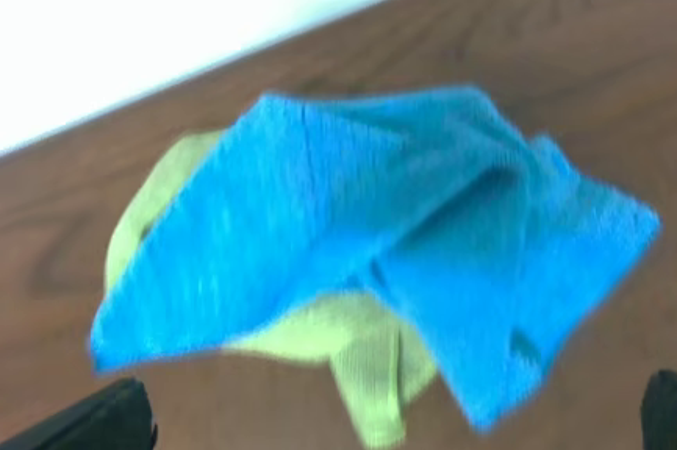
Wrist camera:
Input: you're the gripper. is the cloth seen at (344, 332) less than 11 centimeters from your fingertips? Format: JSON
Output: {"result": false}
